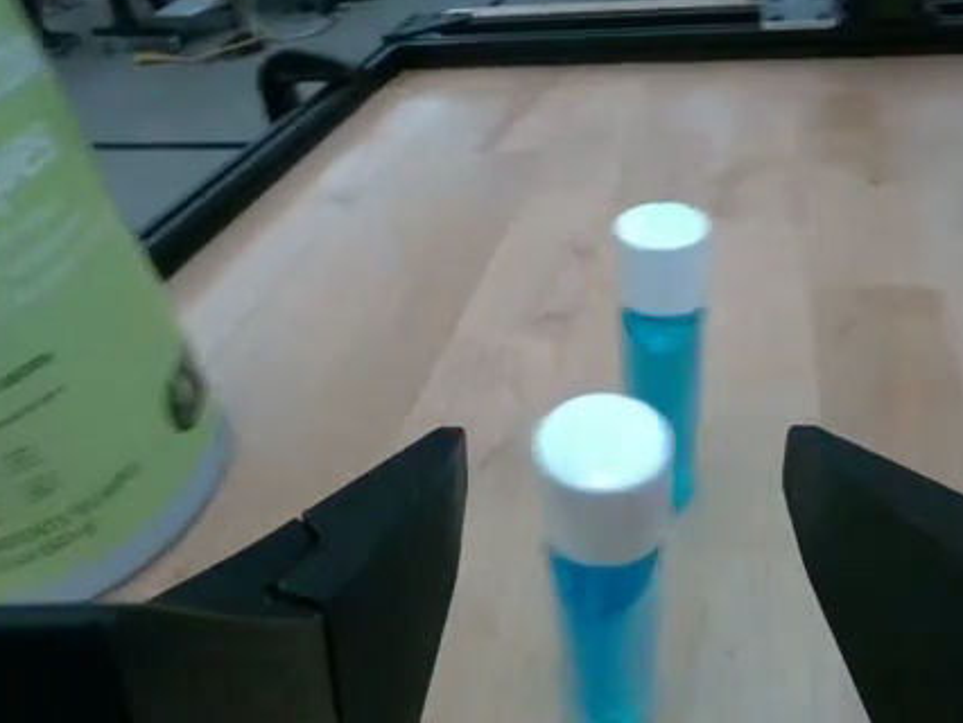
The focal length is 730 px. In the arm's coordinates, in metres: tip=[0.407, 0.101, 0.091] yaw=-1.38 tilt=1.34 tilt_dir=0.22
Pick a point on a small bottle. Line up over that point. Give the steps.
Small bottle: pixel (602, 439)
Where the gripper would land: (628, 518)
Gap right in the picture ≈ -0.003 m
Gap up in the picture ≈ 0.010 m
Picture right, in the arm's axes = (cos(yaw), sin(yaw)) = (cos(-1.38), sin(-1.38)) = (0.190, -0.982)
Picture up, in the arm's axes = (-sin(yaw), cos(yaw)) = (0.982, 0.190)
Move = gap right × picture right + gap up × picture up = -0.003 × (0.190, -0.982) + 0.010 × (0.982, 0.190) = (0.009, 0.005) m
New position = tip + move = (0.407, 0.101) + (0.009, 0.005) = (0.416, 0.106) m
Distance to move = √(0.009² + 0.005²) = 0.010 m
Lined up to begin with (within 0.02 m)? 0.010 < 0.02, so yes
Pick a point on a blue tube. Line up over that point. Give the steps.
Blue tube: pixel (663, 337)
Where the gripper would land: (628, 518)
Gap right in the picture ≈ 0.013 m
Gap up in the picture ≈ 0.070 m
Picture right, in the arm's axes = (cos(yaw), sin(yaw)) = (cos(-1.38), sin(-1.38)) = (0.190, -0.982)
Picture up, in the arm's axes = (-sin(yaw), cos(yaw)) = (0.982, 0.190)
Move = gap right × picture right + gap up × picture up = 0.013 × (0.190, -0.982) + 0.070 × (0.982, 0.190) = (0.071, 0.001) m
New position = tip + move = (0.407, 0.101) + (0.071, 0.001) = (0.478, 0.102) m
Distance to move = √(0.071² + 0.001²) = 0.071 m
Lined up to begin with (within 0.02 m)? 0.071 ≥ 0.02, so no
